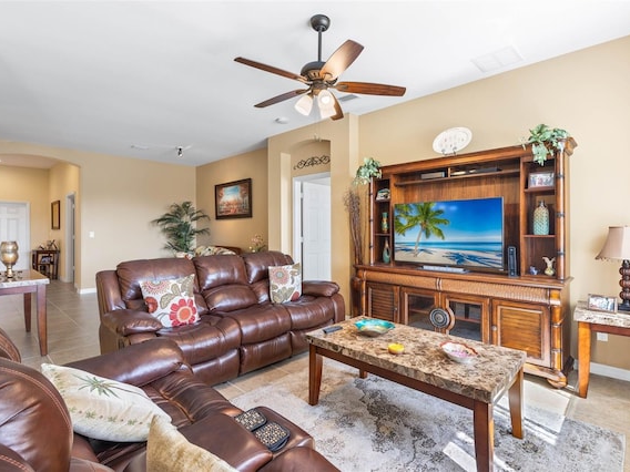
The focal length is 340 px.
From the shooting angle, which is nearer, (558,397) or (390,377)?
(390,377)

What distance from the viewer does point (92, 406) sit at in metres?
1.17

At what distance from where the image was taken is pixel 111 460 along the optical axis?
1169mm

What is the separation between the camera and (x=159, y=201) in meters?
7.65

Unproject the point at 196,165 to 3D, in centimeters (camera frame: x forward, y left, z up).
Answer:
(804, 274, 164)

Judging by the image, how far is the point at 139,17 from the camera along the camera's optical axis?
2.50 m

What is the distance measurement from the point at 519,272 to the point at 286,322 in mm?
2178

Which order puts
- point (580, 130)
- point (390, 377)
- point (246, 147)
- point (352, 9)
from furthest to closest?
1. point (246, 147)
2. point (580, 130)
3. point (352, 9)
4. point (390, 377)

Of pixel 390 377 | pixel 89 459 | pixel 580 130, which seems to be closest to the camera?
pixel 89 459

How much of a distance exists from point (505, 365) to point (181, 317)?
2319 mm

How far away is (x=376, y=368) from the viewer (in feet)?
6.57

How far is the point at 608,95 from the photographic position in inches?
108

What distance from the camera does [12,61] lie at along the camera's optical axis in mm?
3166

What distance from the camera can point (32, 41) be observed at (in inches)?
112

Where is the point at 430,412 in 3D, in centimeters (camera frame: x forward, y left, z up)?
(224, -77, -118)

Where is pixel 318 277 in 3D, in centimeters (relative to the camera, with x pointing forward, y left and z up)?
(600, -8, -73)

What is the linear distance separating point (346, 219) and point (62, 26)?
10.7 feet

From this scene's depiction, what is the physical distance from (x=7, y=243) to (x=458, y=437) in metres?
4.25

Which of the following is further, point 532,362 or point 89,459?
point 532,362

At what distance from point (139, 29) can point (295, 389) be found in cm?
301

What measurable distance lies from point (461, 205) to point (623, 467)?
2239 mm

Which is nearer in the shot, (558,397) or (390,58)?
(558,397)

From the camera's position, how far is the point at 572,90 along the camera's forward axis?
2.91 metres
